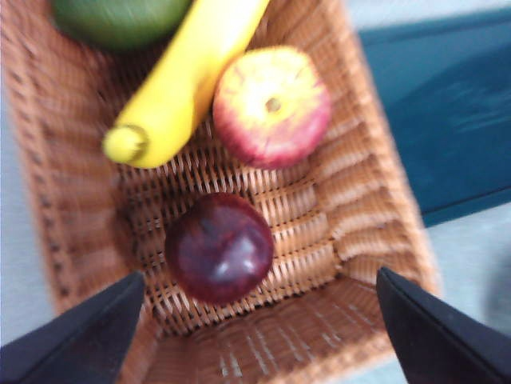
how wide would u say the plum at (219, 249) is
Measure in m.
I'd estimate 0.056 m.

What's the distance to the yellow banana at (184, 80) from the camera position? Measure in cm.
20.6 cm from the camera.

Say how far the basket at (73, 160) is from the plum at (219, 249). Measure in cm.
Best guess: 9.6 cm.

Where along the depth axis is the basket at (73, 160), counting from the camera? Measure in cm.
20.0 cm.

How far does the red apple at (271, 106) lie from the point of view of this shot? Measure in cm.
About 19.6 cm.

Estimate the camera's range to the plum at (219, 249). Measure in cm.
About 18.4 cm.

